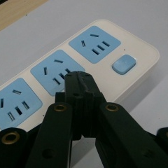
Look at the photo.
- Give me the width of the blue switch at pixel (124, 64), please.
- 1.2 cm.
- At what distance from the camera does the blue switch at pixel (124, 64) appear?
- 11.7 cm.
